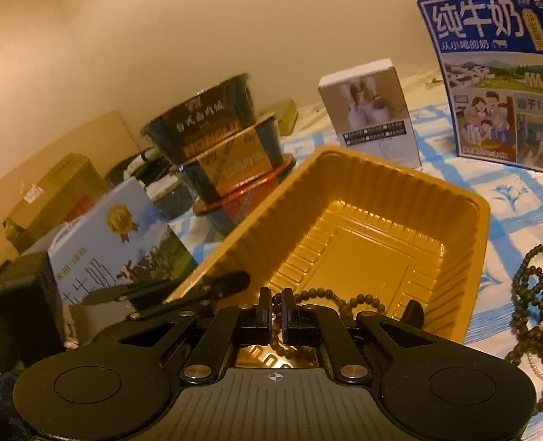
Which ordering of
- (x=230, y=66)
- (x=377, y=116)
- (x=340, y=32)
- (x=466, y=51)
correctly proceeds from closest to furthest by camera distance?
(x=466, y=51) < (x=377, y=116) < (x=340, y=32) < (x=230, y=66)

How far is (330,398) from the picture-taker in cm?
4.7

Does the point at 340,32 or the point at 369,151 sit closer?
the point at 369,151

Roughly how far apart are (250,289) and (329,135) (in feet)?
1.982

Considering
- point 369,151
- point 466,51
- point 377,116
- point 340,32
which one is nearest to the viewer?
point 466,51

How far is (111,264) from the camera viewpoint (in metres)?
0.334

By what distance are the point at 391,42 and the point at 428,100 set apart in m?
0.478

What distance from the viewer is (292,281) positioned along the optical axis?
27.0cm

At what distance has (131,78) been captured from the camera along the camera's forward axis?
1.162 metres

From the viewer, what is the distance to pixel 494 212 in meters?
0.253

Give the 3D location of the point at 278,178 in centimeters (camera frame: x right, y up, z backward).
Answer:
(1.3, 7.2, -45.1)

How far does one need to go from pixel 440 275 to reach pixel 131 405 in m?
0.286

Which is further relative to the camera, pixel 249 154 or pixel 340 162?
pixel 249 154

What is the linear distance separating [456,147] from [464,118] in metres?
0.062

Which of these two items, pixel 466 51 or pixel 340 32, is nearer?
pixel 466 51

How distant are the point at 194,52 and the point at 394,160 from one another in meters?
1.128

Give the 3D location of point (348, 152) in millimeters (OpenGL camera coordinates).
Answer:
(90, 80, -299)

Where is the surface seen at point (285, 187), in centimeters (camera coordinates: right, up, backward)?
(1.4, 3.5, -27.5)

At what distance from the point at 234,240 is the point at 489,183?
0.362 meters

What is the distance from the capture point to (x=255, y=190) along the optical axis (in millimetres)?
447

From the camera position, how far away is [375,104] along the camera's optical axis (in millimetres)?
377

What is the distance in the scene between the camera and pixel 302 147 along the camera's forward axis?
2.429 feet

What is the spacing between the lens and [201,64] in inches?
43.56
